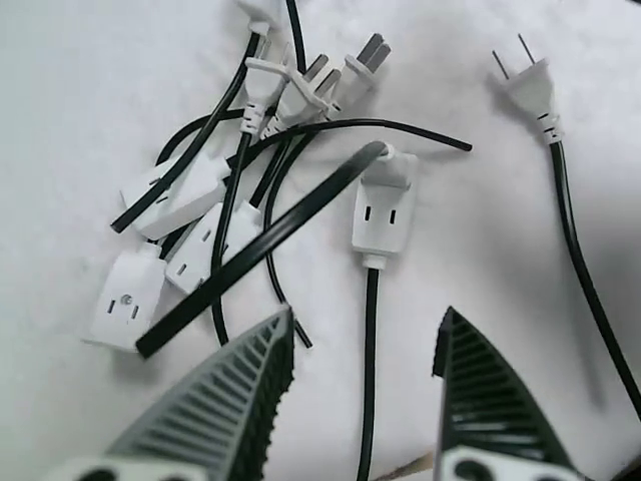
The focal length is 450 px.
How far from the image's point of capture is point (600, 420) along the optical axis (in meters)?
0.210

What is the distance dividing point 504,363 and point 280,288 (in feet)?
0.453

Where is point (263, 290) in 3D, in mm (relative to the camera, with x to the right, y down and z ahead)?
(-24, 28, 231)

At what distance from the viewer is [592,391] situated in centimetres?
21.0

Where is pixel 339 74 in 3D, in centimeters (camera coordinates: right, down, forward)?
(1.4, -7.7, 21.9)

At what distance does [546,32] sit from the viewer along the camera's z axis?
20.6 cm

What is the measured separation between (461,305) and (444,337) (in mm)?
107

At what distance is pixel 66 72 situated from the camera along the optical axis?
24.0 centimetres

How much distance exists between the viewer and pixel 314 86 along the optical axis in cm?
22.1

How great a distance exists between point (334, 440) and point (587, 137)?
0.186 meters

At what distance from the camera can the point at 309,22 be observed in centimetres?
22.0

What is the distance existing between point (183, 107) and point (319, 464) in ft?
0.633

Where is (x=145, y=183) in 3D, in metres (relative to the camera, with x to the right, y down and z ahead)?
(-0.078, -0.024, 0.216)

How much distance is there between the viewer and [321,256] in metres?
0.226

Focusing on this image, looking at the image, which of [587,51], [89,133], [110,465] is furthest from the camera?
[89,133]

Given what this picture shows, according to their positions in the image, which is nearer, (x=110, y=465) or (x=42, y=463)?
(x=110, y=465)

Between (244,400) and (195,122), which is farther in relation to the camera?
(195,122)

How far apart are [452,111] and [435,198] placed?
4.1 cm

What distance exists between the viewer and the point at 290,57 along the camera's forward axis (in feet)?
0.726

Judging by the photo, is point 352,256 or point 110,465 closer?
point 110,465

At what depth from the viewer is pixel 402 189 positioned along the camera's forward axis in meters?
0.215

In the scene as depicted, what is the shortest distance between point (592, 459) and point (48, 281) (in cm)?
28.7

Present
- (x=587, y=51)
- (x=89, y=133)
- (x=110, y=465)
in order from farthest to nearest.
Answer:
(x=89, y=133) > (x=587, y=51) > (x=110, y=465)
